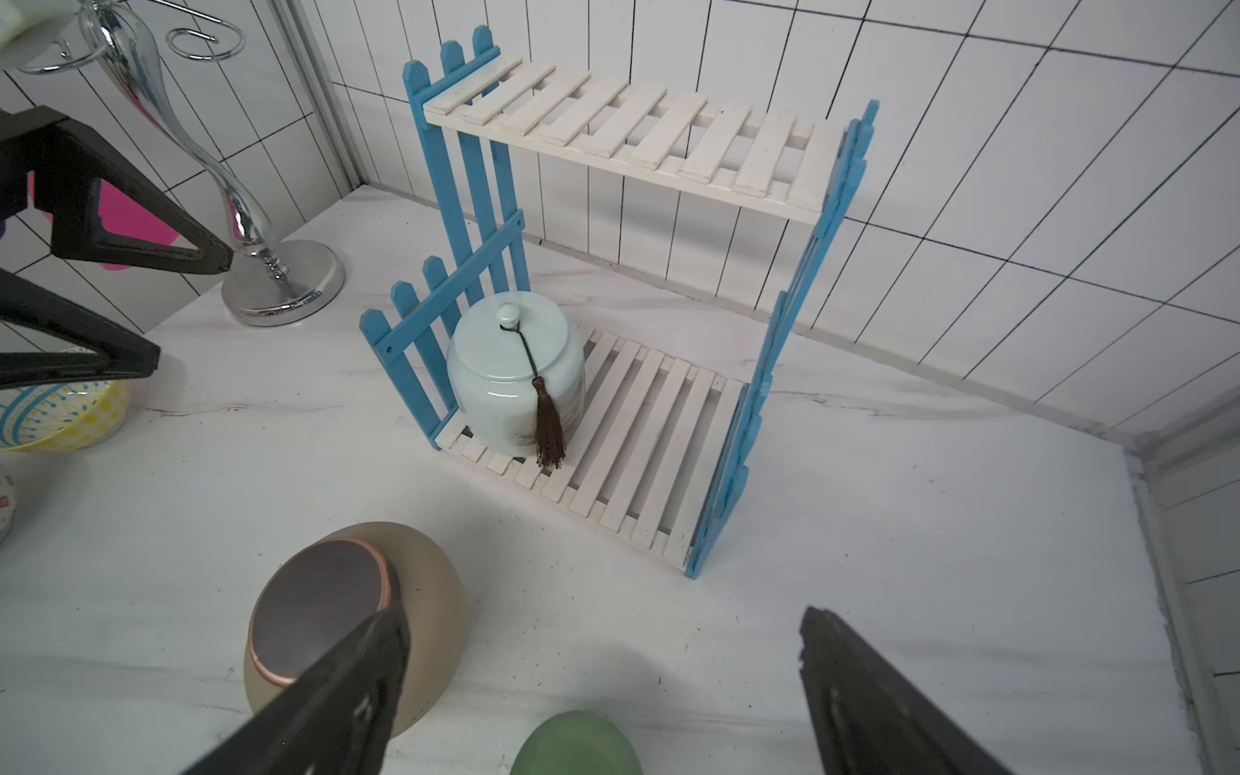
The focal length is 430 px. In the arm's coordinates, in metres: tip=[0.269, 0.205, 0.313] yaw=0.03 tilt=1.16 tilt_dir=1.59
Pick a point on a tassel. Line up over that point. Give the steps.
Tassel: pixel (549, 431)
Going straight down, the gripper lands at: (596, 726)
Error right in the picture ~ -0.045 m
Error up in the picture ~ 0.192 m
Picture right, in the arm's axes = (cos(yaw), sin(yaw)) = (cos(0.03), sin(0.03)) = (1.000, 0.030)
Picture up, in the arm's axes = (-sin(yaw), cos(yaw)) = (-0.030, 1.000)
Move = error right * picture right + error up * picture up = -0.045 * (1.000, 0.030) + 0.192 * (-0.030, 1.000) = (-0.051, 0.191) m
Target = tip + move = (0.269, 0.205) + (-0.051, 0.191) = (0.218, 0.396) m
Length of the move = sqrt((-0.051)**2 + 0.191**2) = 0.198 m
Lined up before moving (within 0.02 m)? 0.198 >= 0.02, so no
